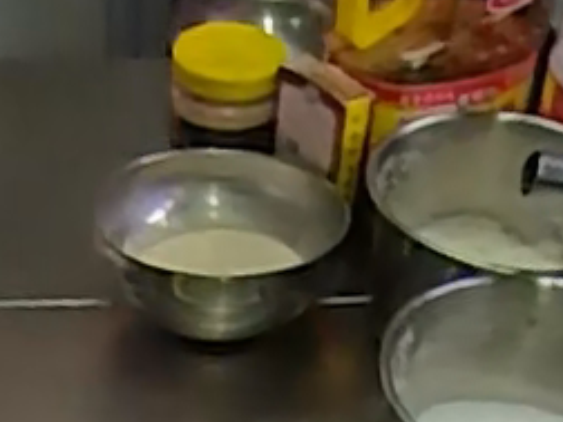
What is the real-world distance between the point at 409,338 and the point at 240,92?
0.218 meters

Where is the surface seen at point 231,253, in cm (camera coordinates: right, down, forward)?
(-3.0, 2.5, 78.9)

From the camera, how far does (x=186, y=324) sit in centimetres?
73.3

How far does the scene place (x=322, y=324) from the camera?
31.91 inches

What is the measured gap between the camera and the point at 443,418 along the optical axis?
27.42 inches

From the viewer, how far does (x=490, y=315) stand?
683 mm

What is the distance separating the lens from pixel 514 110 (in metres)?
0.802

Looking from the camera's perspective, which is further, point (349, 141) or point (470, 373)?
point (349, 141)

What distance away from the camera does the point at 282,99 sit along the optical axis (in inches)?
30.83

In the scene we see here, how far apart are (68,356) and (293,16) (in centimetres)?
30.1

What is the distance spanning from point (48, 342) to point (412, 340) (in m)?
0.239

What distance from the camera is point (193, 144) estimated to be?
798mm

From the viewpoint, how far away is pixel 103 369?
77.3 cm

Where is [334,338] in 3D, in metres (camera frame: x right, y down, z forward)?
(0.032, 0.077, 0.811)

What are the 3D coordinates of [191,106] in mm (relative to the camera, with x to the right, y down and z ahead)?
(-53, -62, 788)

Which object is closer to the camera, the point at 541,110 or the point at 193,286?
the point at 193,286

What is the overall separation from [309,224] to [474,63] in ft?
0.438

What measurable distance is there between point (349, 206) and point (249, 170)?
83 millimetres

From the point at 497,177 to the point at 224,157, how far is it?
16.4cm

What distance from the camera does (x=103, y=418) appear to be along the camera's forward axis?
2.552ft

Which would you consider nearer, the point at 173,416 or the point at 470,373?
the point at 470,373
